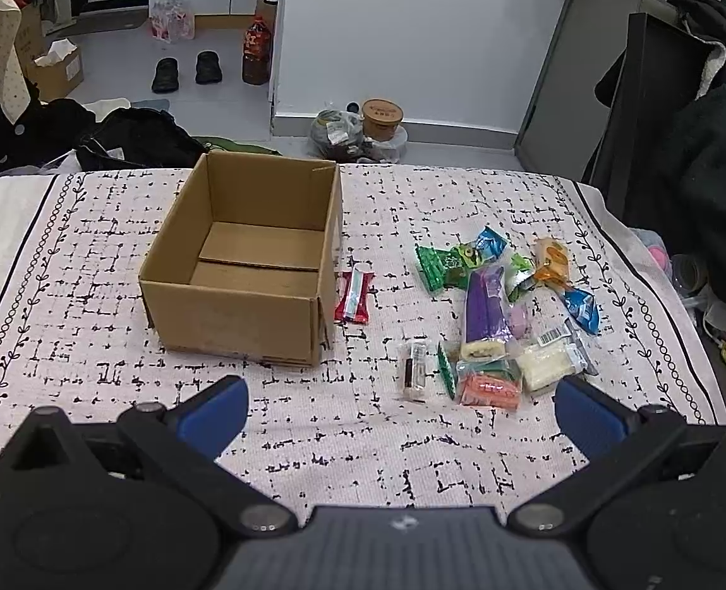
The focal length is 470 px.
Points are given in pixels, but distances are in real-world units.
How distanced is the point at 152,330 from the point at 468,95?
147.6 cm

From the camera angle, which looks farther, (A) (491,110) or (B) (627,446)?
(A) (491,110)

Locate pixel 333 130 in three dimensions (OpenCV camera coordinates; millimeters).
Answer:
(-99, -512, 1413)

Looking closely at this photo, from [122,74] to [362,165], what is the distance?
179.5 centimetres

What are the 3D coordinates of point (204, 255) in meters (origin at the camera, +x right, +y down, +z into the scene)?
(-0.181, -0.043, 0.515)

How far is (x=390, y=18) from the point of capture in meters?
1.32

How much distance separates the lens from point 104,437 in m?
0.08

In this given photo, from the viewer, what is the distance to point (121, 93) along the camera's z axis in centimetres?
167.3

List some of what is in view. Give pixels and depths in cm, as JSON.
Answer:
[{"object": "cardboard box", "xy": [245, 266], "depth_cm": 51.5}, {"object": "red bar", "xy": [354, 296], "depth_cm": 49.6}]

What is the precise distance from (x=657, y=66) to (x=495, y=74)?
1102 millimetres

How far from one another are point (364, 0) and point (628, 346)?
4.229 ft

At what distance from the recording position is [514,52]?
1441mm

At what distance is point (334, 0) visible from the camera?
4.102ft

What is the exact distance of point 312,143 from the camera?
1.55m

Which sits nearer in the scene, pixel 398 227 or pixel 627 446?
pixel 627 446

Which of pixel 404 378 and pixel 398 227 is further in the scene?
pixel 398 227

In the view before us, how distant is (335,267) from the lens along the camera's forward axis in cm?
50.6

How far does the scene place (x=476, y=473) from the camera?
0.34 meters
